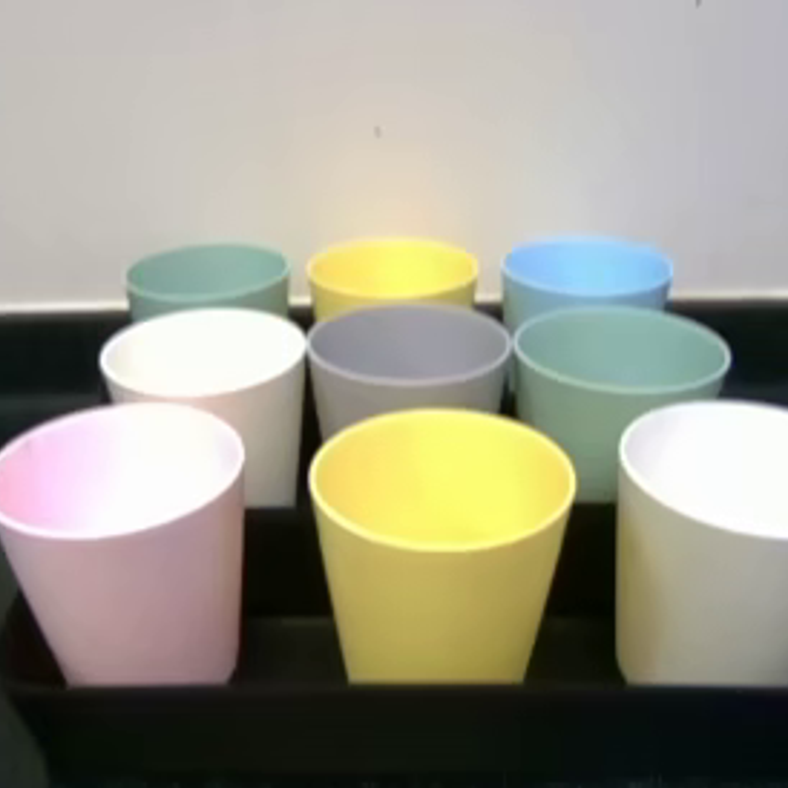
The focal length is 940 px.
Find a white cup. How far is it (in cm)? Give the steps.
Pixel: (754, 487)
Edges: (751, 682), (757, 403)
Apparent size = sqrt((757 - 751)^2 + (682 - 403)^2) = 279 px
True size: about 8.6 cm
Depth = focal length * true size / apparent size = 940 * 8.6 / 279 = 29.0 cm
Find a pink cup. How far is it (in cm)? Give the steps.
Pixel: (116, 484)
Edges: (112, 406), (112, 683)
Apparent size = 683 - 406 = 277 px
True size: about 8.2 cm
Depth = focal length * true size / apparent size = 940 * 8.2 / 277 = 27.8 cm
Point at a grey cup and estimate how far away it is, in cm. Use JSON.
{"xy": [404, 358], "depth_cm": 37.3}
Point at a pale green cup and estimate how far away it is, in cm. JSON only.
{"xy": [614, 360], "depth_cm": 35.9}
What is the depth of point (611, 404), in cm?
31.0
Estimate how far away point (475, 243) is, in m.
0.461
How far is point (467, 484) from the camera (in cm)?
29.4
